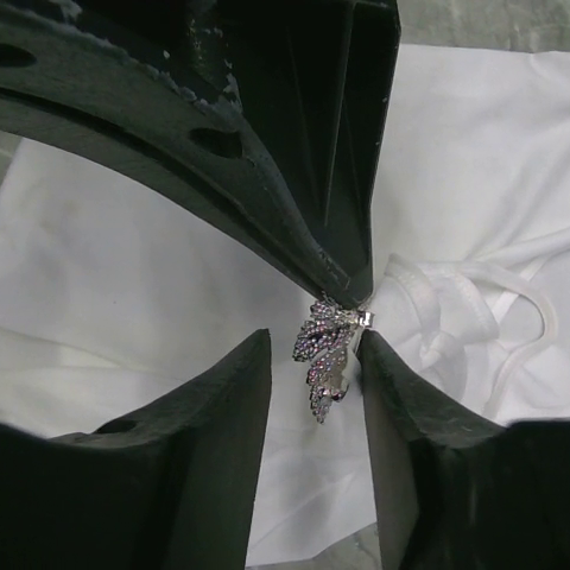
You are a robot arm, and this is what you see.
The horizontal direction the garment near [93, 297] must move in the image to reach the sparkling brooch is right.
toward the garment near [93, 297], the camera-relative depth direction for the sparkling brooch: farther
